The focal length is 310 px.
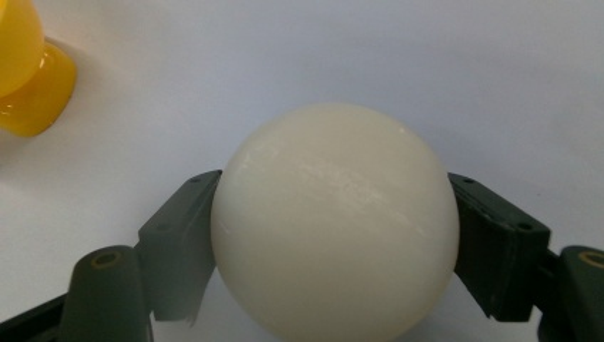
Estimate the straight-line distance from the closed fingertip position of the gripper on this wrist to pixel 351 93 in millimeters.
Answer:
62

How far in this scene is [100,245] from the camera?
0.137m

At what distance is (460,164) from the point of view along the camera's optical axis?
0.136 meters

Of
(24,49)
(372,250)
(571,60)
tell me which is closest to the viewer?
(372,250)

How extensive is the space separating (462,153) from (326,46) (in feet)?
0.281

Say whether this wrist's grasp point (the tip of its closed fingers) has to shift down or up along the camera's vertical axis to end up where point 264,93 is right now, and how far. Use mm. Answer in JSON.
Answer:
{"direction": "up", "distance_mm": 46}

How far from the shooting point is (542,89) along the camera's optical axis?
0.475 ft

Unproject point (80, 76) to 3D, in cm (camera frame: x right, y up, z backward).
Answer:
(-12.2, 5.2, -16.9)

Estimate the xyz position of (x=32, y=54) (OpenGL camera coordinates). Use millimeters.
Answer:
(-113, 49, -130)

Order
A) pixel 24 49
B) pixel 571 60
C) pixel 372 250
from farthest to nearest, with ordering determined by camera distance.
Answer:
pixel 571 60 > pixel 24 49 > pixel 372 250

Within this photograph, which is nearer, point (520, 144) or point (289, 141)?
point (289, 141)

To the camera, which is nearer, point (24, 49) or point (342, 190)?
point (342, 190)

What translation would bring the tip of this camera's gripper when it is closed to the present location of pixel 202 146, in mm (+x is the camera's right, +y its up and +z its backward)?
(-56, 18, -37)

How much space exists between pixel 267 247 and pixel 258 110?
0.099 metres

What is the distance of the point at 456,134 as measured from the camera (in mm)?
141

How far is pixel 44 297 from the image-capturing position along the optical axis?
0.432ft

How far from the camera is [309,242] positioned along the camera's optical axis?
65mm

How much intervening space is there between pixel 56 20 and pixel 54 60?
46 mm

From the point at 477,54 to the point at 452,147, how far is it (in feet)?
0.177

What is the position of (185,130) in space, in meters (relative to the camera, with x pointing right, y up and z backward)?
(-0.057, 0.020, -0.153)

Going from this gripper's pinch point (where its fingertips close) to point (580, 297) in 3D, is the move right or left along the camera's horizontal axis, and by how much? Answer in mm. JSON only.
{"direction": "right", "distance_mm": 39}

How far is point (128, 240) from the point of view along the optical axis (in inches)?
5.38

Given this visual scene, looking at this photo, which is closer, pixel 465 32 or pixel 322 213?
pixel 322 213

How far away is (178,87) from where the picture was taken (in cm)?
16.1

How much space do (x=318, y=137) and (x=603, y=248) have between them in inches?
5.12

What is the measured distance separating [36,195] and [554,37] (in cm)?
26.6

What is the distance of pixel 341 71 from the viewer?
15.7cm
